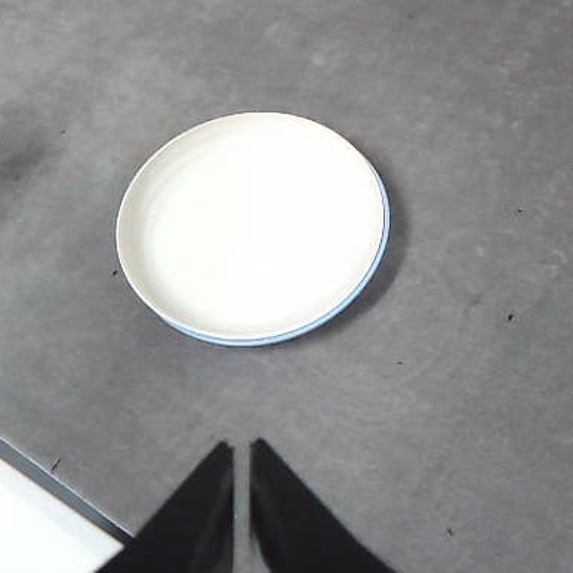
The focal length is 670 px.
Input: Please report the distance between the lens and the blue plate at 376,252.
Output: 0.467 meters
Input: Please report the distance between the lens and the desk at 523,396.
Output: 0.419 meters
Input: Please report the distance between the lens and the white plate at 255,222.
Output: 0.519 meters
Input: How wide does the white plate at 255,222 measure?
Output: 0.210 meters
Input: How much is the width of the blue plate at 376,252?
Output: 0.197 meters
